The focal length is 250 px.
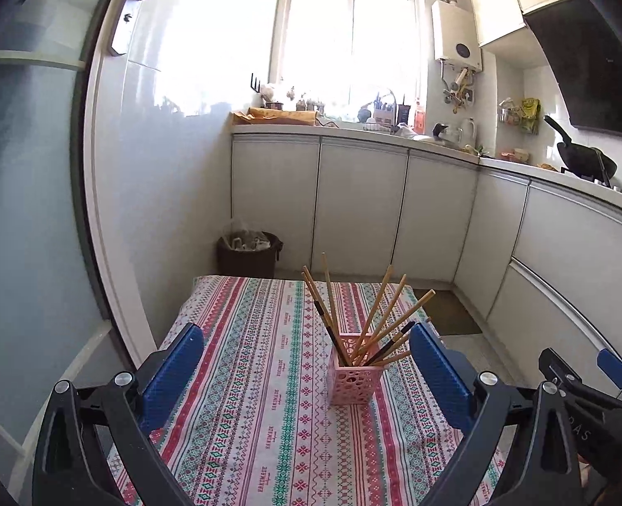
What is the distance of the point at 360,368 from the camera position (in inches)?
12.52

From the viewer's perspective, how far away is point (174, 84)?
50.5cm

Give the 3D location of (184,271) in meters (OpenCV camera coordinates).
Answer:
(-0.406, 0.059, 0.746)

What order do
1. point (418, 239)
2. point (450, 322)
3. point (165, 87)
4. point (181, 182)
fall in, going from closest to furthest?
point (165, 87), point (181, 182), point (450, 322), point (418, 239)

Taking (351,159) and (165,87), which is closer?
(165,87)

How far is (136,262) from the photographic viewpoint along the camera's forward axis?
19.17 inches

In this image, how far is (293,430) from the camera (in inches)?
12.06

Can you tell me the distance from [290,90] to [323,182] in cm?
84.0

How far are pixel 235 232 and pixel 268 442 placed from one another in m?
0.966

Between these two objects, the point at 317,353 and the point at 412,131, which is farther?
the point at 412,131

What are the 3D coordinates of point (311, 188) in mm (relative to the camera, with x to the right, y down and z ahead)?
(4, -288, 1112)

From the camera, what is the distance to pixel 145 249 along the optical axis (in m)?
0.522

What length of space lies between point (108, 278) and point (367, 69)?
6.206 feet

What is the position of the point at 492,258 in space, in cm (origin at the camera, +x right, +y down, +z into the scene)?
(80.8, 2.4, 92.4)

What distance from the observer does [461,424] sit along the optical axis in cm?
5.8

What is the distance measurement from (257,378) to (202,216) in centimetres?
65.0

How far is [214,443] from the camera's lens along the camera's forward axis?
10.34 inches

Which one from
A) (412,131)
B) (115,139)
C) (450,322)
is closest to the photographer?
(115,139)

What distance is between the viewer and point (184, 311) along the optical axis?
518mm

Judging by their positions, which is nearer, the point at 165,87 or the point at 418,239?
the point at 165,87

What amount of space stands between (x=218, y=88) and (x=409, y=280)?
127.6cm

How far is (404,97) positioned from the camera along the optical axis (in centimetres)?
145.4

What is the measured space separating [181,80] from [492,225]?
130.5 cm
